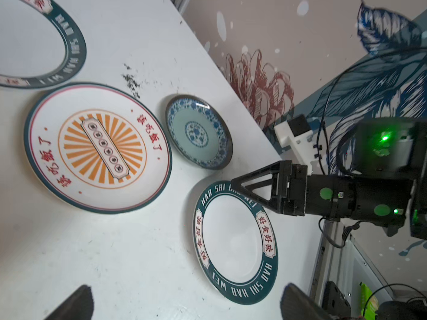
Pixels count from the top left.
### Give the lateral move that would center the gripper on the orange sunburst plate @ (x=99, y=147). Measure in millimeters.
Around 112 millimeters to the left.

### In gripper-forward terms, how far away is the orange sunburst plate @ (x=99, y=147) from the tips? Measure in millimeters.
Approximately 197 millimeters.

